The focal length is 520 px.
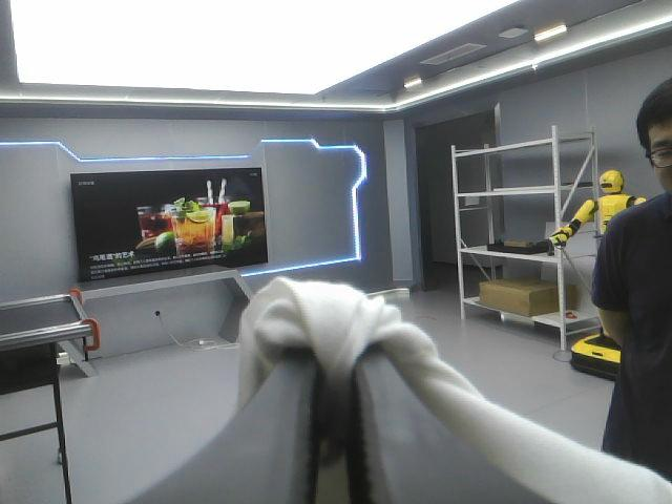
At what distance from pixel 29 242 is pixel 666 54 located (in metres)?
5.833

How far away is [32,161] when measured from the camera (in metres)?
4.930

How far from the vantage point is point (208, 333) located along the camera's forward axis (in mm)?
5349

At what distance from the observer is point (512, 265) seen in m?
5.594

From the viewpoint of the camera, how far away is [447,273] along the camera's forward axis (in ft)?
22.306

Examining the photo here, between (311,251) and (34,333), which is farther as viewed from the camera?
(311,251)

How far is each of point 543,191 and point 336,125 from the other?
2.779 meters

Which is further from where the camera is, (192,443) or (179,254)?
(179,254)

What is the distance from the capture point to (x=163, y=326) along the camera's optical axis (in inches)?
203.63

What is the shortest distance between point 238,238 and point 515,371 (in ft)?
10.175

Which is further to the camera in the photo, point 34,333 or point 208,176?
point 208,176

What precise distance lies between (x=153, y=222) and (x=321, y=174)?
6.863ft

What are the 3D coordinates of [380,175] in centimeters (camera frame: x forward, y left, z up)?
(681.4, -63.6, 66.3)

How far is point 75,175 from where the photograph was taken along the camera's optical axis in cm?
498.9

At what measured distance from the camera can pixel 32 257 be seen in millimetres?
4840

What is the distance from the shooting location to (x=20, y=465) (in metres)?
3.081

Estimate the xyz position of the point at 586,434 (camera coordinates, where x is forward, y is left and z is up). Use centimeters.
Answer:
(293.3, -142.0, -116.5)
